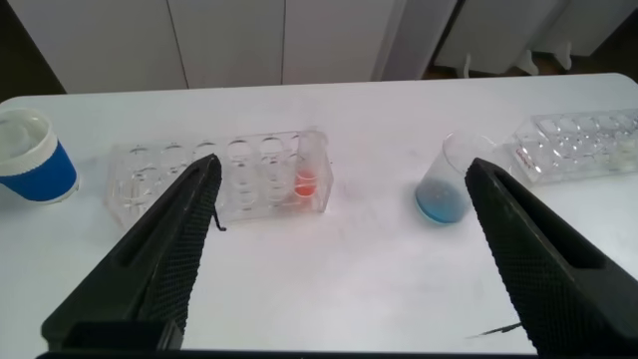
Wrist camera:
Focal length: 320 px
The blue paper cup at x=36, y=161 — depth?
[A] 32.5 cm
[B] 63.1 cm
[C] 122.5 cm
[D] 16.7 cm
[A] 32.5 cm

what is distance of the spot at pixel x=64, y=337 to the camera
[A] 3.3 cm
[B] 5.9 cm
[B] 5.9 cm

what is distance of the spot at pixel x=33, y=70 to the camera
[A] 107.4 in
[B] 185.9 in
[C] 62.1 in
[C] 62.1 in

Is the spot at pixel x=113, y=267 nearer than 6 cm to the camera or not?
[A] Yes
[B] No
[B] No

